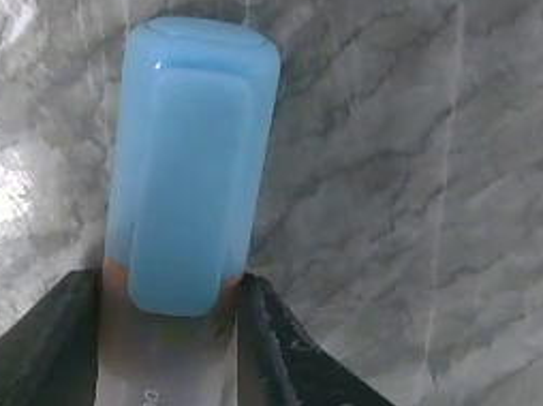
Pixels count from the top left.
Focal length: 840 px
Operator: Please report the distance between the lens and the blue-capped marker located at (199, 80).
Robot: 12.2 cm
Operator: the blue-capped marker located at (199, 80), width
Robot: 2.3 cm
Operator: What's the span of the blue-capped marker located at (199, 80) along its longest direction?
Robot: 4.7 cm
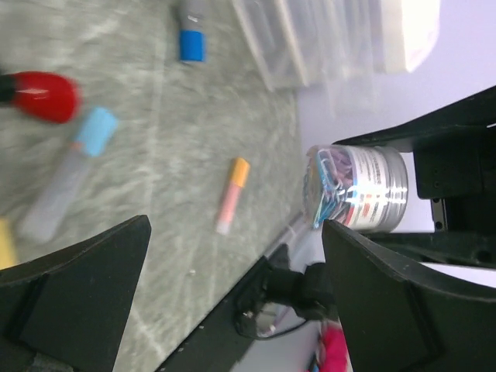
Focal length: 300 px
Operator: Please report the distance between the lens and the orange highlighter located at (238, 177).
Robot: 44.5 cm
